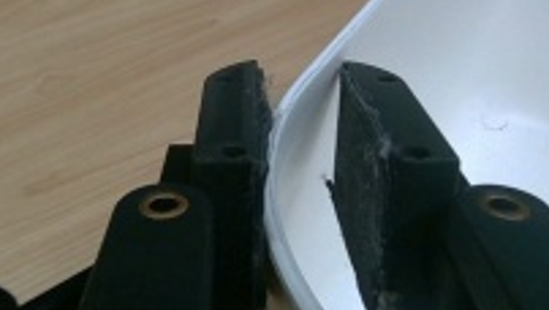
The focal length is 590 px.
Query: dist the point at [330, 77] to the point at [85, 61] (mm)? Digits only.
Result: 216
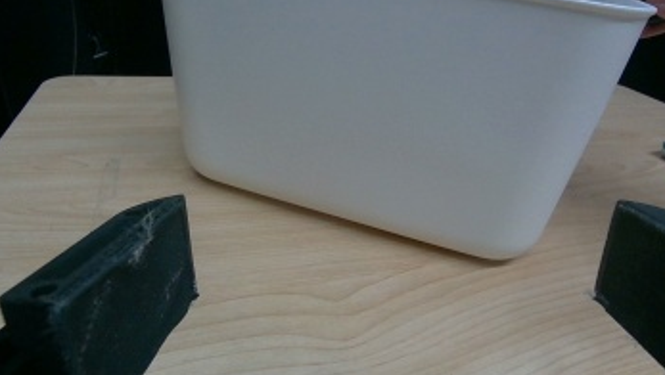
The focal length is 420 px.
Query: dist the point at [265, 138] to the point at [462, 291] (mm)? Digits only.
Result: 145
